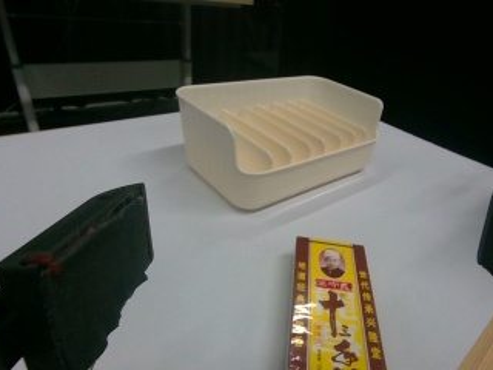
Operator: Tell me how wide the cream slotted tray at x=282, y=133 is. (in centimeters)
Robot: Best guess: 24.6 centimeters.
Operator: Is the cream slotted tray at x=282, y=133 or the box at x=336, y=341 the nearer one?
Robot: The box, it seems.
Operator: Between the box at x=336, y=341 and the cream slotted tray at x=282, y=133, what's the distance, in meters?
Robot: ~0.238 meters
